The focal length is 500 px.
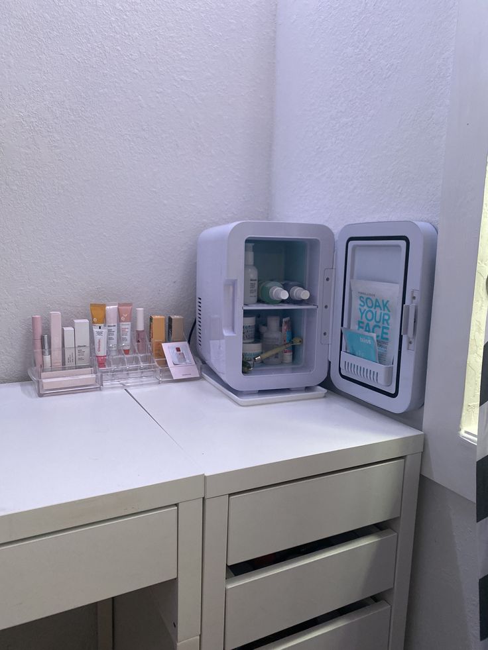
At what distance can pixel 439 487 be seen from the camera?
84 cm

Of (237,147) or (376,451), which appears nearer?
(376,451)

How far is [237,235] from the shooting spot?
93 centimetres

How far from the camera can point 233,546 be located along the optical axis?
0.69 m

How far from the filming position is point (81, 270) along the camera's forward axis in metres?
1.08

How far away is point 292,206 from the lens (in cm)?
120

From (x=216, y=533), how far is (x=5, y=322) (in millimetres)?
638

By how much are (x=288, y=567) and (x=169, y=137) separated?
3.01ft

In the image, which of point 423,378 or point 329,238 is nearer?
point 423,378

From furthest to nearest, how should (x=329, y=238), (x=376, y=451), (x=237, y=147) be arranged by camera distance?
1. (x=237, y=147)
2. (x=329, y=238)
3. (x=376, y=451)

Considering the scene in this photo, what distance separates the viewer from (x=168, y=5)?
110cm

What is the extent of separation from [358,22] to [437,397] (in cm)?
73

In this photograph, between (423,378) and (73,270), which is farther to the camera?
(73,270)

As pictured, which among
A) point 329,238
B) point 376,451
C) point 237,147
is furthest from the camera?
point 237,147

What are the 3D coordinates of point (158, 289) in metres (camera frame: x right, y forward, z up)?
(-0.20, 1.17, 0.08)

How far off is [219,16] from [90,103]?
382 millimetres

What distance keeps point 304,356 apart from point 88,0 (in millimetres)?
863

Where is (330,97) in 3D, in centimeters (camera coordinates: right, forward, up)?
(18, 105, 48)

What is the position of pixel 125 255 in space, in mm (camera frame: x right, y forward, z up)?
(-268, 1121, 158)

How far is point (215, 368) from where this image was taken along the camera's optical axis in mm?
1041

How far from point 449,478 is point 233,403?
40 cm

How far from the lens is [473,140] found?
2.38ft

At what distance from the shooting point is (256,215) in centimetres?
128
